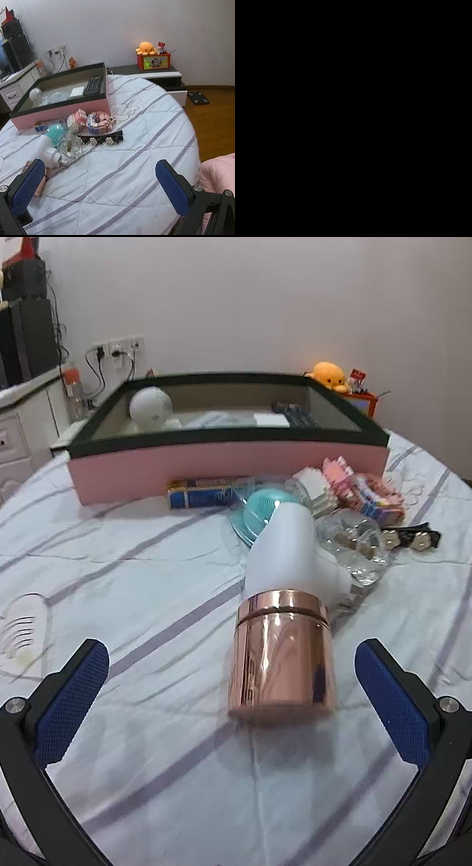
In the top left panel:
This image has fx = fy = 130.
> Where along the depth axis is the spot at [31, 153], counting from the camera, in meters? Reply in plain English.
The depth of the spot at [31, 153] is 0.243 m.
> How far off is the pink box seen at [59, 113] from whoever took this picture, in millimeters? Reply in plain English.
The estimated depth of the pink box seen at [59, 113] from the camera is 291 mm.
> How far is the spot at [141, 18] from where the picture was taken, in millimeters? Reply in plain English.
From where the picture was taken, the spot at [141, 18] is about 1086 mm away.
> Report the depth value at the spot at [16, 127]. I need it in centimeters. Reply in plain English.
Looking through the camera, the spot at [16, 127] is about 32.1 cm away.
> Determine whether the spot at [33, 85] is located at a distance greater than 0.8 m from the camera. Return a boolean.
false
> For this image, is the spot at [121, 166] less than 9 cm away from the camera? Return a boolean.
false
